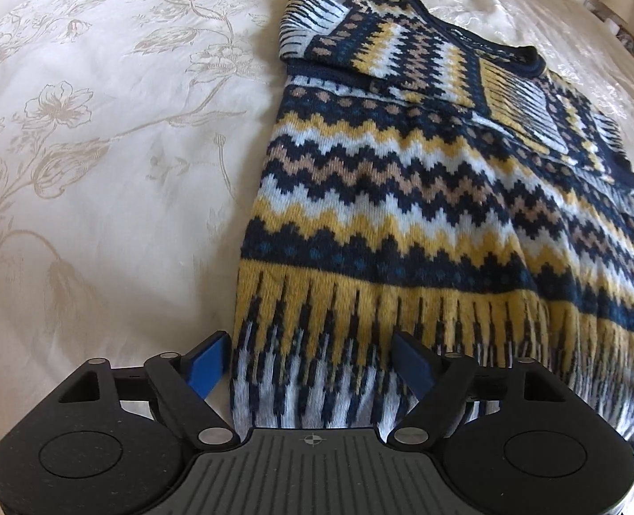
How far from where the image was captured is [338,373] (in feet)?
0.419

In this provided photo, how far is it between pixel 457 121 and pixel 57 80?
0.325m

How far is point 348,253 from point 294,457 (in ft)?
0.351

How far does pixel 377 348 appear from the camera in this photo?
13.4cm

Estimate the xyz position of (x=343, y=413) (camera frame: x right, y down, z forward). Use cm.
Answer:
(1.1, 6.3, 12.4)

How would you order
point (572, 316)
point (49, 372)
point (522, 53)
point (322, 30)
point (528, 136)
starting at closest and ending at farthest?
1. point (49, 372)
2. point (572, 316)
3. point (528, 136)
4. point (322, 30)
5. point (522, 53)

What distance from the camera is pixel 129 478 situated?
4.2 centimetres

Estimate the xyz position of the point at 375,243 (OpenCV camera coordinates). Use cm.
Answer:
(2.8, -0.7, 15.6)

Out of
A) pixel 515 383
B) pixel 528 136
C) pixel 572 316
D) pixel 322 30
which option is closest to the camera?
pixel 515 383

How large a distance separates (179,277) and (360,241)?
0.281 feet

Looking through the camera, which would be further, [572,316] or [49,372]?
[572,316]

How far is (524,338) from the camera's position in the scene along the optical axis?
0.475ft

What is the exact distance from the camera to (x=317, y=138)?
0.184 metres

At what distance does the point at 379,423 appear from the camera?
0.124 metres

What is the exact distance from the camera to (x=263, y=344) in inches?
5.11

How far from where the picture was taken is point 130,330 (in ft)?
0.421

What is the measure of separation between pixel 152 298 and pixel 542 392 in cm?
15.2

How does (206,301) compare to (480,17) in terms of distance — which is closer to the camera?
(206,301)

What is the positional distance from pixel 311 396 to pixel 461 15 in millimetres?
477

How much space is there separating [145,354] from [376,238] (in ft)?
0.393

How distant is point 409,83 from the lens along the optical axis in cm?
21.0

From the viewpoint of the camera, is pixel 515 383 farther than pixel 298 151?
No

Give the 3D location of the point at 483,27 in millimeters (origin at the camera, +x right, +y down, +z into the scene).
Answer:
(227, -314, 326)
